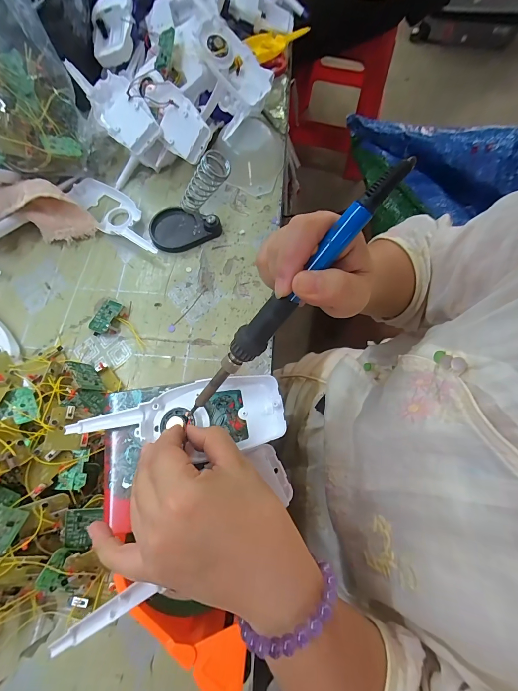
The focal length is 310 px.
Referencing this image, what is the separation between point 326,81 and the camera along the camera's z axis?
132.6cm

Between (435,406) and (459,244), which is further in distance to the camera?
(459,244)

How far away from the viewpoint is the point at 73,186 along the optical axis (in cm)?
43.2

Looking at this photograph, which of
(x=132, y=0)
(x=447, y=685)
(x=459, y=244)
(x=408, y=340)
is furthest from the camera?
(x=132, y=0)

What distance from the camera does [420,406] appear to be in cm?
24.7

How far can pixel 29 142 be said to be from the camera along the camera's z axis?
0.37m

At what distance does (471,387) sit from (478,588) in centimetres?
12.4

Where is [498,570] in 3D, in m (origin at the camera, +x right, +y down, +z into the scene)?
(0.139, 0.130, 0.181)

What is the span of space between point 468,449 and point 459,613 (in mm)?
98

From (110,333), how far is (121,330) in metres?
0.01

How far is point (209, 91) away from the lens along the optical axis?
44.7 cm

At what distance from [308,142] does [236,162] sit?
36.01 inches

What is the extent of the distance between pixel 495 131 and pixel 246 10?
57.7 centimetres

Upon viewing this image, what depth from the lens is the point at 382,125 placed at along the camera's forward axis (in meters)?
0.76

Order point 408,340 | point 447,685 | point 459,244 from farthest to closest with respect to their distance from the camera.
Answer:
point 408,340 → point 459,244 → point 447,685

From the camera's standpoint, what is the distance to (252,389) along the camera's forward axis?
0.25 m

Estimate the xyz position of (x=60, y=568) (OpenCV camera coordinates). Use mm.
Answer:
(-175, 195, 273)

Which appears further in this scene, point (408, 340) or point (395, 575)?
point (408, 340)

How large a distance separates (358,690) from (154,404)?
0.23m

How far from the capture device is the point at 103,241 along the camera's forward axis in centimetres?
42.0

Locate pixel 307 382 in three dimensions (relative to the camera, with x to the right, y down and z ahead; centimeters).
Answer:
(7.4, 5.7, 47.1)

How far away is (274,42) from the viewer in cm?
53.0

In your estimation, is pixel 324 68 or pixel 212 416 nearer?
pixel 212 416
